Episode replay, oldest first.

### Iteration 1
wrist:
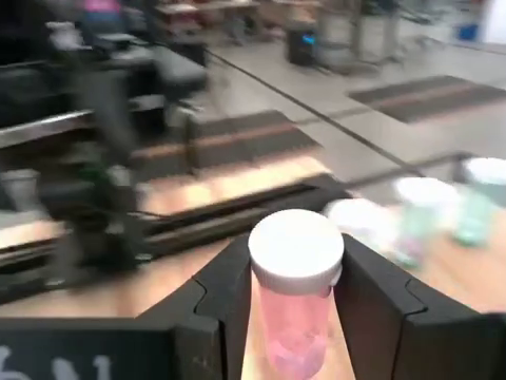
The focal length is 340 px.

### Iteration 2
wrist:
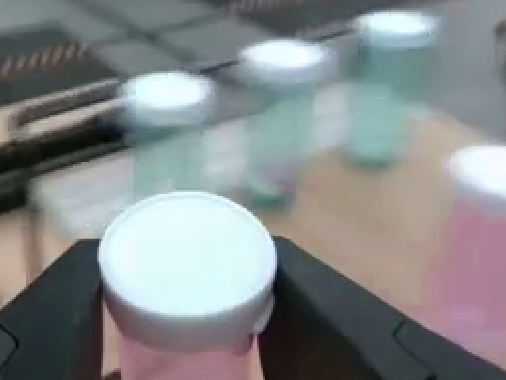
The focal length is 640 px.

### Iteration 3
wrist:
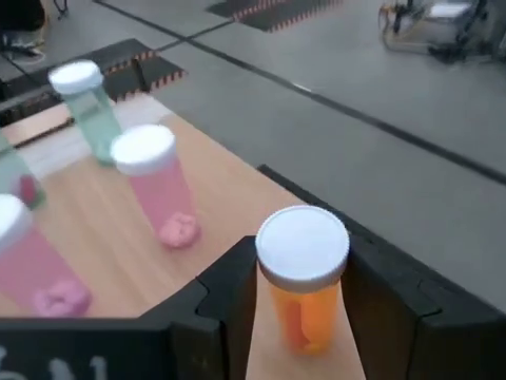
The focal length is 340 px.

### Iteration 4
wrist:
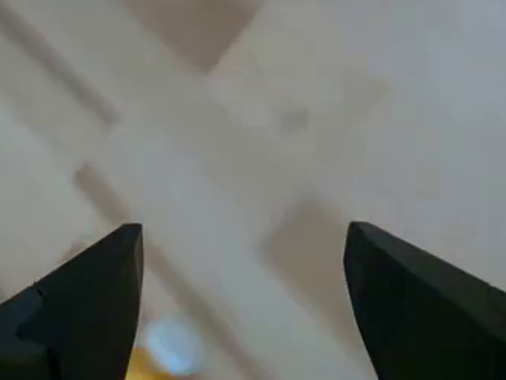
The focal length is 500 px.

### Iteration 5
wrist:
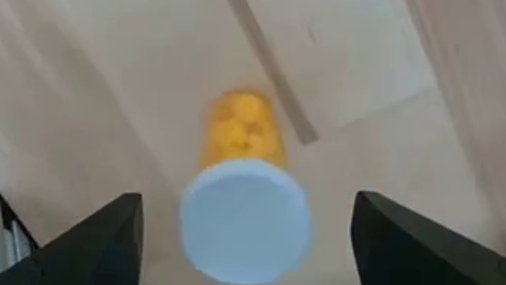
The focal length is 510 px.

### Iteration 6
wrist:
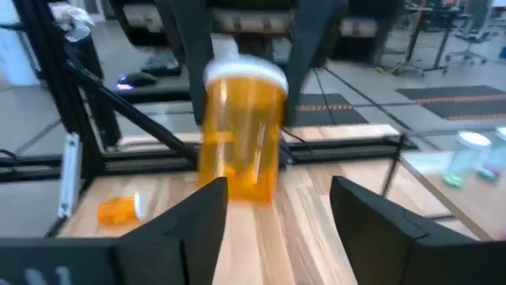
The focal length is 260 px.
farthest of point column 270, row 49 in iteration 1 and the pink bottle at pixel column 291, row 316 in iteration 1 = Point column 270, row 49 in iteration 1
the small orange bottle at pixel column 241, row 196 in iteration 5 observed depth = 0.1 m
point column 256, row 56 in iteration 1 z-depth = 5.2 m
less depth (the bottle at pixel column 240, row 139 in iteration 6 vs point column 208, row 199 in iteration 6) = Point column 208, row 199 in iteration 6
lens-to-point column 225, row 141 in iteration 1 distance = 2.8 m
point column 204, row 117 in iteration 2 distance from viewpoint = 0.2 m
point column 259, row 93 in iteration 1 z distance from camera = 3.8 m
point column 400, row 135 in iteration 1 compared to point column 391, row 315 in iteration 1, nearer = Point column 391, row 315 in iteration 1
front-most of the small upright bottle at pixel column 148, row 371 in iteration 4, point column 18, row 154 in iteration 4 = The small upright bottle at pixel column 148, row 371 in iteration 4
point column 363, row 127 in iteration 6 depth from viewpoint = 0.7 m
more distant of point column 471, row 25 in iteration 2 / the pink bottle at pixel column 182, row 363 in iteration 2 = Point column 471, row 25 in iteration 2
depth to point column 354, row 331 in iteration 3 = 0.1 m
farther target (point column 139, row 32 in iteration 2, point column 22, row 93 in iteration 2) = Point column 139, row 32 in iteration 2
